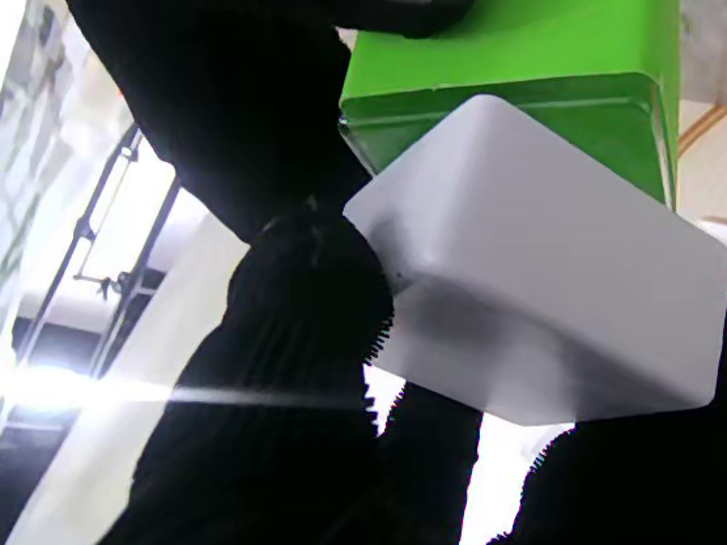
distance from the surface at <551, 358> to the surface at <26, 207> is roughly 2.10 meters
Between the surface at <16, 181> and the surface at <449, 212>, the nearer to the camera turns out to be the surface at <449, 212>.
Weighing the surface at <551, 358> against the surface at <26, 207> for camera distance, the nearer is the surface at <551, 358>.
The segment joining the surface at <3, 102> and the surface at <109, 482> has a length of 2.30 meters.
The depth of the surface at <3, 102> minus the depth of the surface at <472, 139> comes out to 2.91 meters.
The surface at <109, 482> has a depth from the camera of 1.15 meters.
